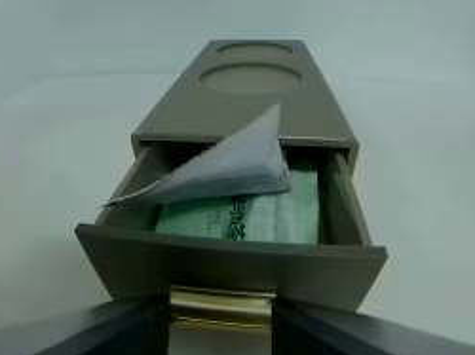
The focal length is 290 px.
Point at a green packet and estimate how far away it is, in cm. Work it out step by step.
Position in the image: (284, 217)
Endpoints: (162, 206), (318, 206)
Size in the image = 318 - 162 = 156 px
Real size ≈ 7.0 cm
Depth = focal length × real size / size in the image = 290 × 7.0 / 156 = 13.0 cm
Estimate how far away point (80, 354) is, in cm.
5.4
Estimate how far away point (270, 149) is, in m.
0.123
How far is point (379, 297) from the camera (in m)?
0.136
